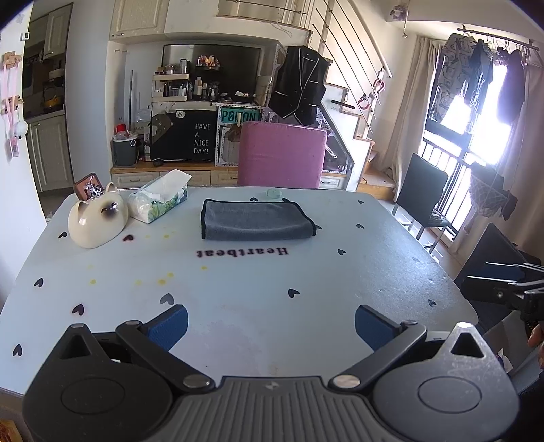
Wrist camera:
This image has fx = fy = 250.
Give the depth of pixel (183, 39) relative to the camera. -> 163 cm
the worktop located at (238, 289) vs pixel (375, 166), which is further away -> pixel (375, 166)
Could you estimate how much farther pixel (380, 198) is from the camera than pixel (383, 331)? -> 277 cm
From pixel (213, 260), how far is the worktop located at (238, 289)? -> 10 cm
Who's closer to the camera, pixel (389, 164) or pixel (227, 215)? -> pixel (227, 215)
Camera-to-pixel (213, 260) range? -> 56 cm
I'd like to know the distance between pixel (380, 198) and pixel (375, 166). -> 55 cm
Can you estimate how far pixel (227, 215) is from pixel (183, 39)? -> 216 cm
